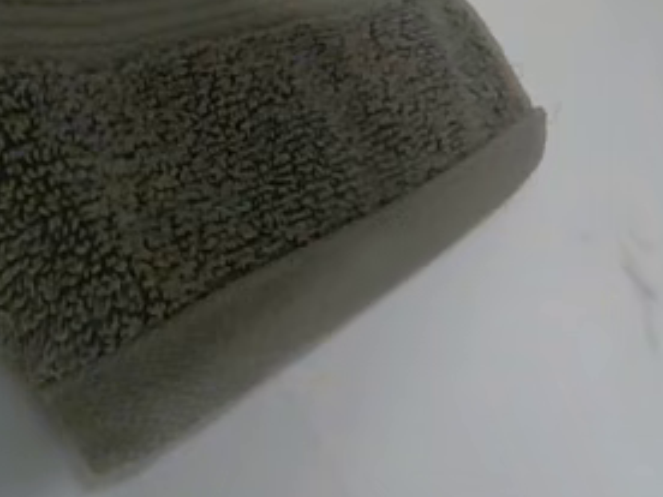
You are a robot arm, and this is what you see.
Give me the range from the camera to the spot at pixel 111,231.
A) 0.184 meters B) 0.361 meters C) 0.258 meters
A
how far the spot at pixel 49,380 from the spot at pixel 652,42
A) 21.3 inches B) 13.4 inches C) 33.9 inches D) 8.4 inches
B
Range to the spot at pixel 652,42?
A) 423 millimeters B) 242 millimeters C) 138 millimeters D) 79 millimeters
A
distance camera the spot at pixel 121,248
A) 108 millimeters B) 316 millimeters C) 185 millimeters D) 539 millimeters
C
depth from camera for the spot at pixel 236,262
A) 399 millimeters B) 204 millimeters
B
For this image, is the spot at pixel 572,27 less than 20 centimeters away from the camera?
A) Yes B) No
B
